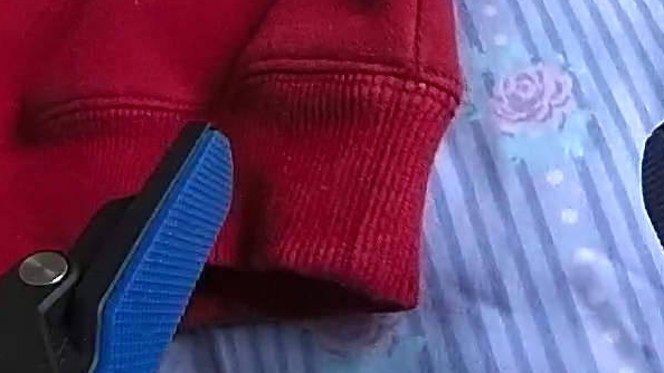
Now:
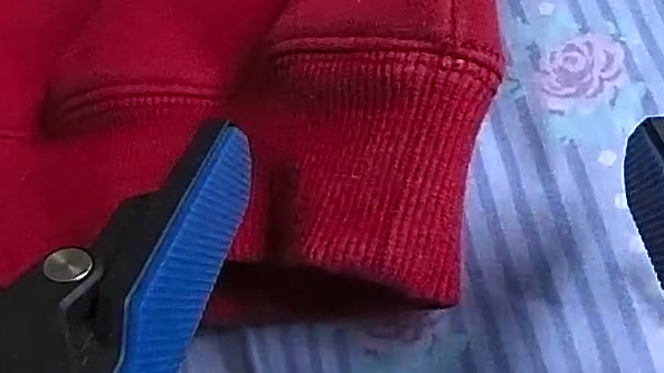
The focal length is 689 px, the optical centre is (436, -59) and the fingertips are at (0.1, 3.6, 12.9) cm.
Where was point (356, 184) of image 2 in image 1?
[325, 195]
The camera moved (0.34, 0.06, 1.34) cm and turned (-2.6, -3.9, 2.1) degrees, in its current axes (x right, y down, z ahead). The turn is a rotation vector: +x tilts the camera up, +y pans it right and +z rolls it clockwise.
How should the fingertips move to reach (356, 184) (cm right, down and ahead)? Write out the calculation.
In image 1: (325, 195)
Lens distortion: too large to triangulate
Estimated depth ~ 12.5 cm
Right of the camera ~ -1.5 cm
Down from the camera ~ 4.6 cm
Offset = (right, down, depth) - fingertips = (-1.5, 4.6, 12.5) - (0.1, 3.6, 12.9) = (-1.6, 1.0, -0.4) cm
Is that point where the fingertips would close? yes
